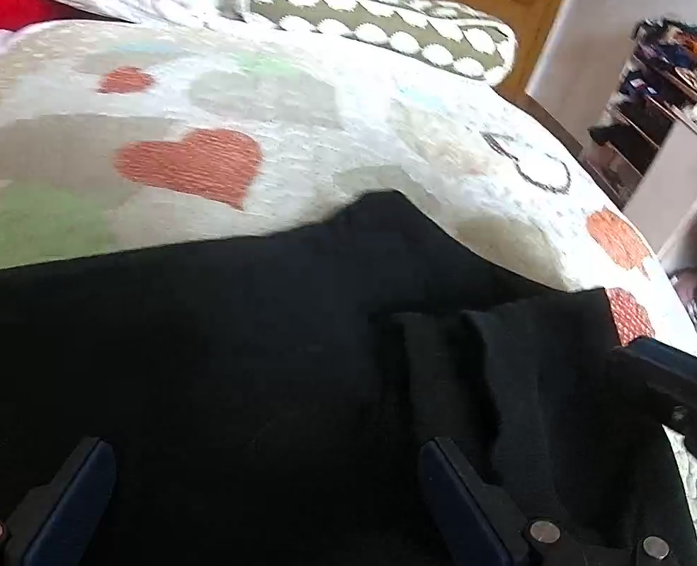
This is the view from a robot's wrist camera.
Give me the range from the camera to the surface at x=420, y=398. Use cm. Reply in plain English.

The camera is 13.9 cm from the surface at x=420, y=398.

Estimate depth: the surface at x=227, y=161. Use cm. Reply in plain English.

The surface at x=227, y=161 sits about 25.5 cm away.

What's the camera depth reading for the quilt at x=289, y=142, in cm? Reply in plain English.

Approximately 29.1 cm.

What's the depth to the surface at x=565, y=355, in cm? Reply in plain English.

I'd say 17.7 cm.

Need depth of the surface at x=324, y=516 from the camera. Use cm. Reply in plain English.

Looks like 10.9 cm.

